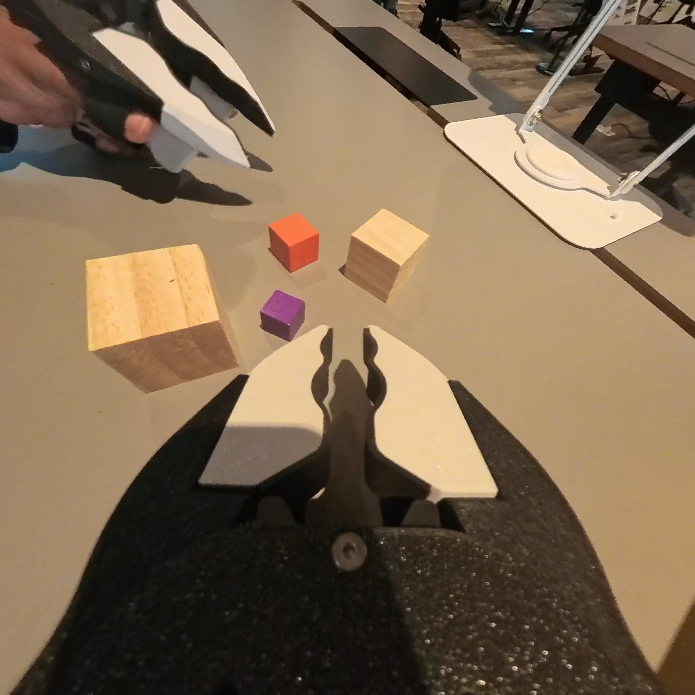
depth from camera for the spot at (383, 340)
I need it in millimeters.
111

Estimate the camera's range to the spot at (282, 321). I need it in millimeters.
171

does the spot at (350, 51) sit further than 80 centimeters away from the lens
Nope

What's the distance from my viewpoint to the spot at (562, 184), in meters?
0.315

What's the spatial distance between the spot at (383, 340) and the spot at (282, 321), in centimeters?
8.0

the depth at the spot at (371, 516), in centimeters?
14.6

